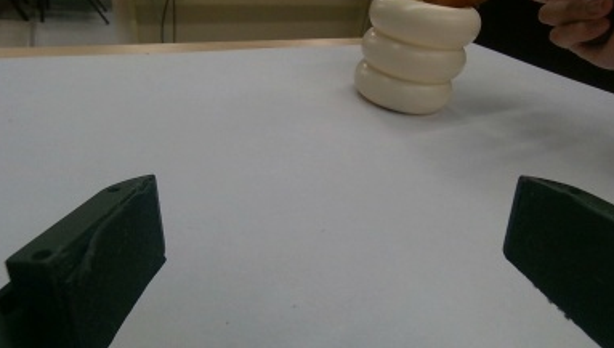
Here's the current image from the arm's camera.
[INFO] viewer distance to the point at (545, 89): 0.496m
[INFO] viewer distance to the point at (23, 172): 0.202m
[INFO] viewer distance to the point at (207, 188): 0.217m
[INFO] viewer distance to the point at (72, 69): 0.327m
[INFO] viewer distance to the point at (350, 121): 0.325m
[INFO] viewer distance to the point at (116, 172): 0.216m
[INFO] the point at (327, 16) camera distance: 1.641m
